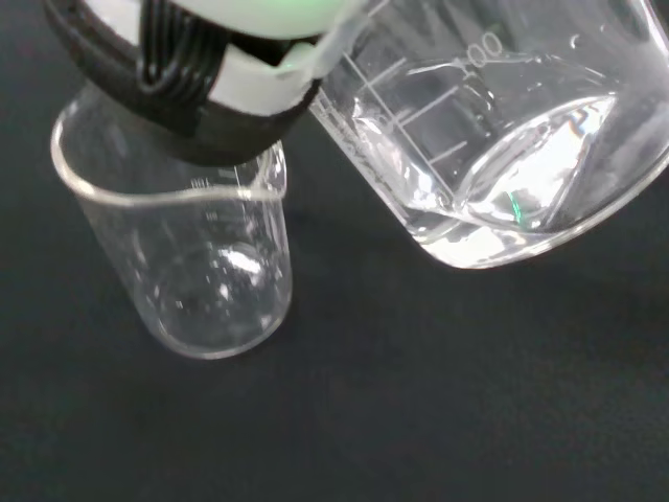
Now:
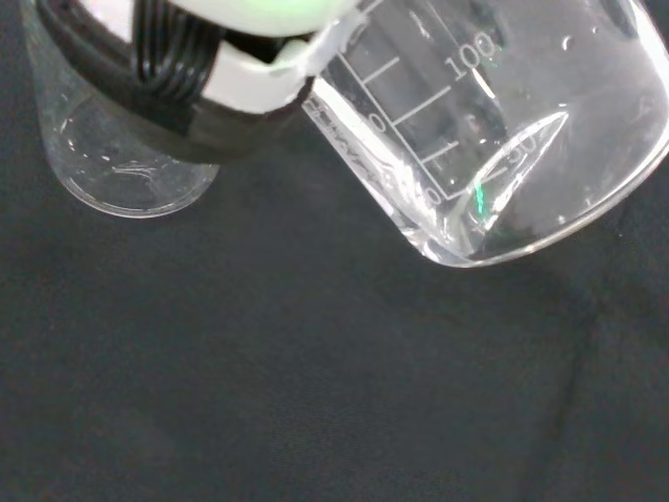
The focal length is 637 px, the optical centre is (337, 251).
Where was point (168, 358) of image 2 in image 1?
[276, 480]
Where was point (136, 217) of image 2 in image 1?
[229, 354]
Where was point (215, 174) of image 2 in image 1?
[291, 291]
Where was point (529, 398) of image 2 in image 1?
out of view
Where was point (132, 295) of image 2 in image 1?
[233, 426]
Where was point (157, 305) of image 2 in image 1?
[258, 431]
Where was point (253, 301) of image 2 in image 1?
[349, 406]
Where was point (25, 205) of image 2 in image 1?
[132, 366]
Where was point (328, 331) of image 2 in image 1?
[433, 420]
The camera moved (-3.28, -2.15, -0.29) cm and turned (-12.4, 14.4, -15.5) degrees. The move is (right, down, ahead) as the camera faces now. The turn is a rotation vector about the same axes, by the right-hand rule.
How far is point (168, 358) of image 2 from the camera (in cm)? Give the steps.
Same point in image 1: (276, 480)
Lens distortion: small
Corrected for the turn = (276, 480) rotated by (12.4, -14.4, 15.5) degrees = (73, 298)
Parallax in x = 73 − 168 = -95 px
Pixels from centre = 73 − 337 = -264 px
Depth = (focal length × move right − pixels from centre × move ahead) ÷ parallax = (637 × (-3.28) − (-264) × (-0.29)) ÷ (-95) = (-2089.36 − 76.56) ÷ (-95) = -2165.92 ÷ (-95) = 22.8 cm
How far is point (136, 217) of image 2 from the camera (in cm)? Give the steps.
Same point in image 1: (229, 354)
Lens distortion: small
Corrected for the turn = (229, 354) rotated by (12.4, -14.4, 15.5) degrees = (49, 161)
Parallax in x = 49 − 136 = -87 px
Pixels from centre = 49 − 337 = -288 px
Depth = (focal length × move right − pixels from centre × move ahead) ÷ parallax = (637 × (-3.28) − (-288) × (-0.29)) ÷ (-87) = (-2089.36 − 83.52) ÷ (-87) = -2172.88 ÷ (-87) = 25.0 cm
